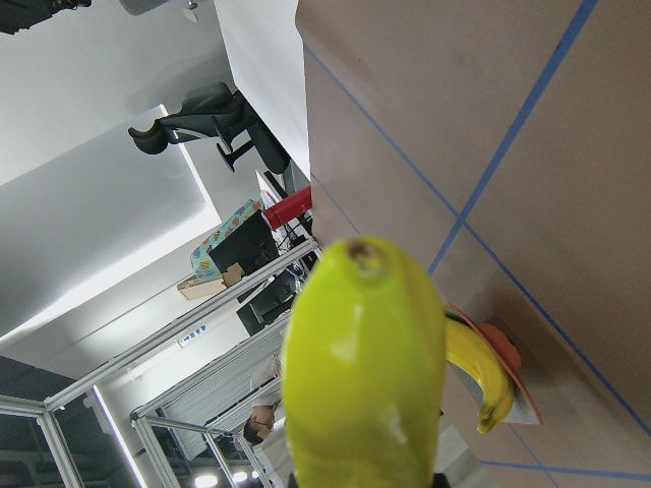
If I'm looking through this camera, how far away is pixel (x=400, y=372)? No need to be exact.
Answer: Roughly 9 centimeters.
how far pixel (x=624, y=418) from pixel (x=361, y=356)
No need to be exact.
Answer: Roughly 63 centimeters.
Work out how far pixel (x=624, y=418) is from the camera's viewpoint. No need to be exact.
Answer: Roughly 57 centimeters.
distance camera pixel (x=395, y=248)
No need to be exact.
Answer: Roughly 11 centimeters.
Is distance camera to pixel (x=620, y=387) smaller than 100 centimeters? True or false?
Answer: True.
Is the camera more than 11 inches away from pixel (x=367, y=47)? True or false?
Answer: True.
